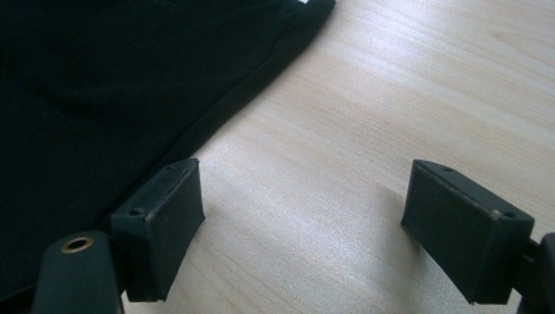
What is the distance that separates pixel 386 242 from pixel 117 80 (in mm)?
145

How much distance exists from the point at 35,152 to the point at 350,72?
5.71 inches

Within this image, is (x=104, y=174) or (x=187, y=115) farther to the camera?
(x=187, y=115)

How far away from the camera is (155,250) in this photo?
0.06 m

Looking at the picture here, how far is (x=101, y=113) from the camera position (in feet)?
0.39

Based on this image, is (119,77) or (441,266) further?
(119,77)

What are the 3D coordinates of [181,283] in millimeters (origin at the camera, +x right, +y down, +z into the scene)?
(-36, 47, 106)

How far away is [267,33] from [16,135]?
126 mm

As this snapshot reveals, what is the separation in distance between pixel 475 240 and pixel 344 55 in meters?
0.12

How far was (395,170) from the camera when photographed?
12.6cm

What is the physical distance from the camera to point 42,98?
12.5 cm

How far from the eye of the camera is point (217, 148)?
13.1cm

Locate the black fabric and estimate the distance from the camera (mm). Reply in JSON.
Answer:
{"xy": [98, 85], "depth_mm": 131}

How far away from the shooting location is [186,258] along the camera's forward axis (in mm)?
110

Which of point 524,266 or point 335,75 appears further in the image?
point 335,75

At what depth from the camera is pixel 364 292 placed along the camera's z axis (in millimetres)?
104

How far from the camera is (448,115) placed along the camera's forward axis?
13.9 cm

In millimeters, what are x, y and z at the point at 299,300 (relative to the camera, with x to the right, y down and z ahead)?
(8, 52, 103)
